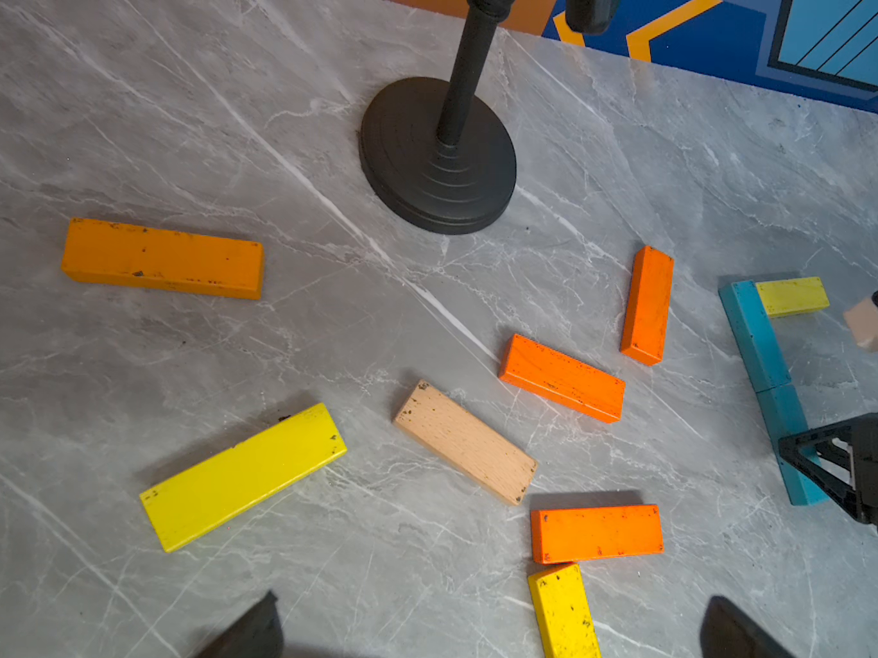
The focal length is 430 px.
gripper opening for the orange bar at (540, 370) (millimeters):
32
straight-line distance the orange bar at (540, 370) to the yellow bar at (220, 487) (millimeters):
190
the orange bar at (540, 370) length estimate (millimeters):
90
